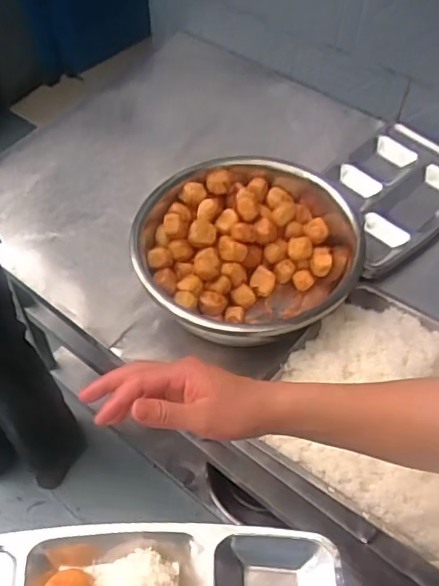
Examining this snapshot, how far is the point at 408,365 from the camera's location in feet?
2.921

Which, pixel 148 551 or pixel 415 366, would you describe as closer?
pixel 148 551

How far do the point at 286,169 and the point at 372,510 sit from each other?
25.26 inches

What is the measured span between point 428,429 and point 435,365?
0.484 m

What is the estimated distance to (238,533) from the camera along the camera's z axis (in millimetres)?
465

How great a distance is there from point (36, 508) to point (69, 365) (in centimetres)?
45.6

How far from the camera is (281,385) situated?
0.453 meters

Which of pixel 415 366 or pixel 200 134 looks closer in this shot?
pixel 415 366

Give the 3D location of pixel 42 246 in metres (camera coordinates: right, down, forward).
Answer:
(-0.358, -0.078, 1.145)

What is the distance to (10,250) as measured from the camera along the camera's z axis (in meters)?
1.126

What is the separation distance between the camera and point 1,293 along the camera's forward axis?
3.432 feet

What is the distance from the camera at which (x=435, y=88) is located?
1.254 metres

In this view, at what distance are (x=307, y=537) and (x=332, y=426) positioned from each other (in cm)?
10.8

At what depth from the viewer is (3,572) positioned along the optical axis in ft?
1.433

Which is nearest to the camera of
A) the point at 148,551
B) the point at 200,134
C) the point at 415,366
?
the point at 148,551

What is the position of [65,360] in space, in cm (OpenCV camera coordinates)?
(-47.7, 22.1, 167.0)

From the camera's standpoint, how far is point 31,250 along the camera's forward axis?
44.60 inches

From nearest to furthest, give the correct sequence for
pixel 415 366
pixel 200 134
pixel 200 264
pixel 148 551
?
pixel 148 551, pixel 415 366, pixel 200 264, pixel 200 134

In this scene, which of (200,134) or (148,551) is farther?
(200,134)

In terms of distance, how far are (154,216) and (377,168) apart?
50.0 cm

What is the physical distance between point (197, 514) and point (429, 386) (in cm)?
111.1

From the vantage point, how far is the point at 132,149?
1314 mm

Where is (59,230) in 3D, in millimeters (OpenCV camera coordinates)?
(-330, -109, 1174)
